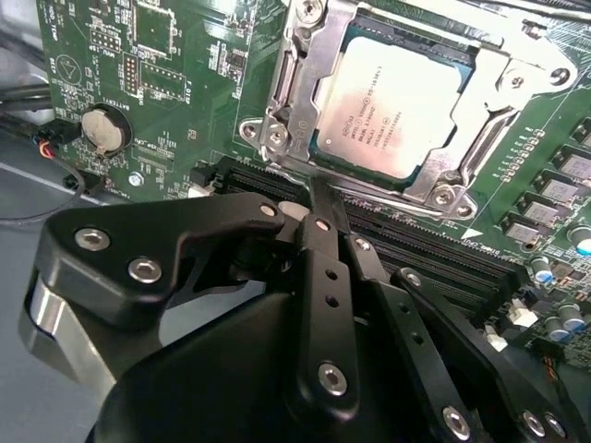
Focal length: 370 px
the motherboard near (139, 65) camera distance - 150mm
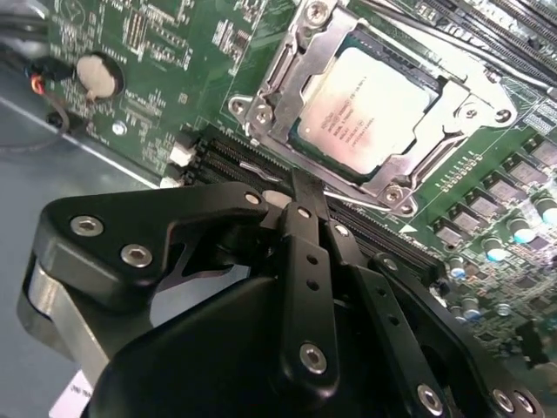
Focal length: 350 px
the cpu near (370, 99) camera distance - 136mm
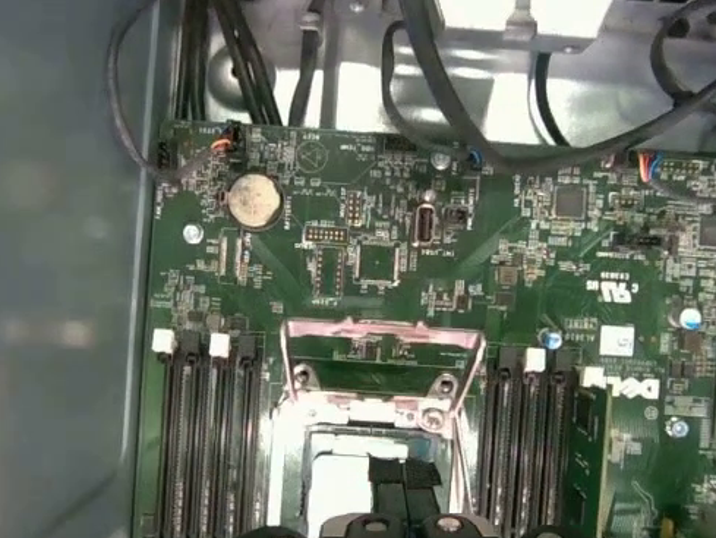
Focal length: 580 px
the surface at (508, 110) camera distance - 241mm
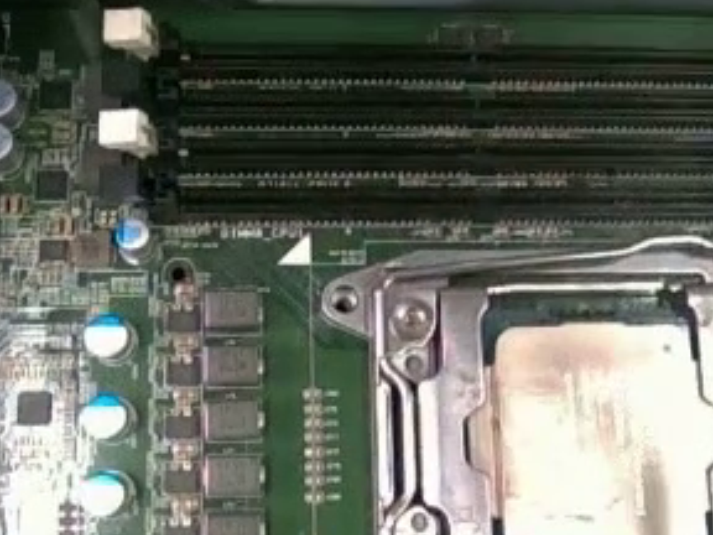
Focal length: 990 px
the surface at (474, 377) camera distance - 187mm
